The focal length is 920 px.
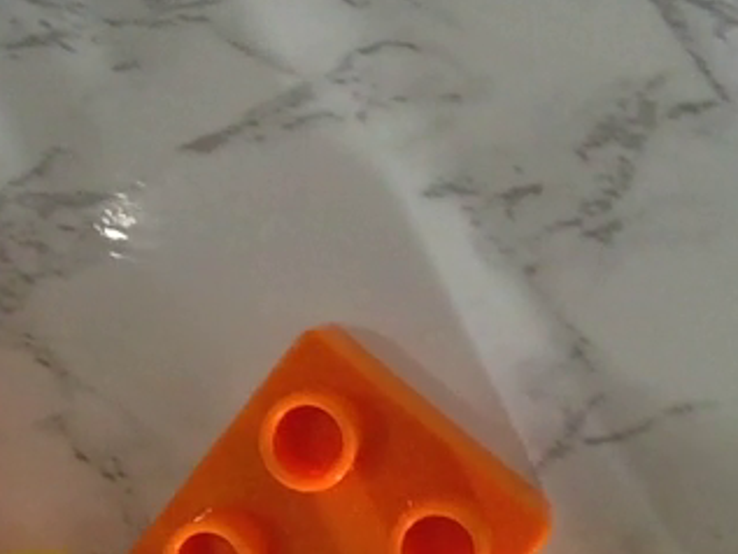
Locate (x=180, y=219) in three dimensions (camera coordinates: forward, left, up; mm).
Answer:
(106, 21, 7)

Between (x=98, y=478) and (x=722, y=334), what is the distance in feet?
0.235

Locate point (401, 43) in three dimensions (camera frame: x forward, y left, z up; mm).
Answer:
(101, -4, 26)

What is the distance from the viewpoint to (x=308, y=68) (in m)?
0.103

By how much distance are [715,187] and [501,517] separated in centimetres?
4.1

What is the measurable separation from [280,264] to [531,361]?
0.030 metres

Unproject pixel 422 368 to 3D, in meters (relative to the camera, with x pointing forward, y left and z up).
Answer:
(0.100, -0.006, -0.010)

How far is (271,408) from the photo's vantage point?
0.090 m

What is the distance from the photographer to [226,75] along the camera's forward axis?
10.5 centimetres

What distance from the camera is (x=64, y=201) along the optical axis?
10.9 centimetres

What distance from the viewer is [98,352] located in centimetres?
10.8

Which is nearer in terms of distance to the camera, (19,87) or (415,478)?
(415,478)

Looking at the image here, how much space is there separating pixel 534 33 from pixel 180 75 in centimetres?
4.0

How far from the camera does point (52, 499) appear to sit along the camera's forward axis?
0.109 m

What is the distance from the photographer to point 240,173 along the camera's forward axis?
104 millimetres

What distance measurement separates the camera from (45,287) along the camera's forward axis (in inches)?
4.29

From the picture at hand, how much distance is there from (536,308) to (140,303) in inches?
1.77

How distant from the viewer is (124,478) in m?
0.107

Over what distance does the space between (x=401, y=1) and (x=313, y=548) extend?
0.059 meters
